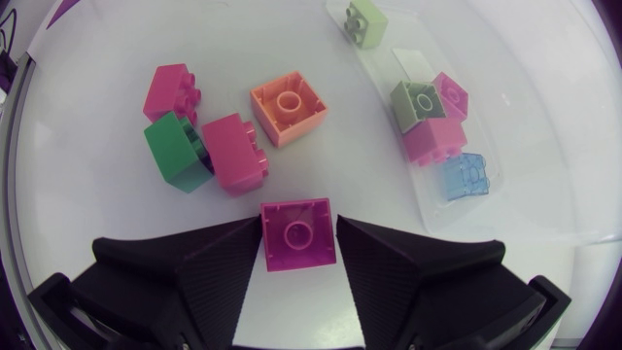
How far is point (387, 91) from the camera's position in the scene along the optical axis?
0.514 feet

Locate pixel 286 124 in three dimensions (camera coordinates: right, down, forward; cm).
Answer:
(-0.9, -2.2, 12.2)

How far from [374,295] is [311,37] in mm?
182

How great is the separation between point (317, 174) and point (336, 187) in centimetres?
1.4

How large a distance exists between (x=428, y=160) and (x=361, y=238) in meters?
0.07

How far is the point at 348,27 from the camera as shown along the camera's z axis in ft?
0.54

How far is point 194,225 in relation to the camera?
11.0 cm

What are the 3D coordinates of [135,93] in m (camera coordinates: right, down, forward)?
(-0.125, -0.053, 0.126)

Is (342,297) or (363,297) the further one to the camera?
(342,297)

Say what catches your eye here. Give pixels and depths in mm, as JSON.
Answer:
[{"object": "red brick", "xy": [297, 233], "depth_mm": 115}]

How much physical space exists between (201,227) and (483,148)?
244 millimetres

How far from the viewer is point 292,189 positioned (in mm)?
125

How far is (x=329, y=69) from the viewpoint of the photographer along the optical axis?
155mm

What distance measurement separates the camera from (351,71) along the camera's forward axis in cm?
15.8

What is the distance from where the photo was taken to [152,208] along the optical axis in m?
0.11

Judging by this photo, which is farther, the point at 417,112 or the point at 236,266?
the point at 417,112

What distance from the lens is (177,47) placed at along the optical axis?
0.14 m

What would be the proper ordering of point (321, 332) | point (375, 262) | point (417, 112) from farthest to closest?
point (417, 112), point (321, 332), point (375, 262)
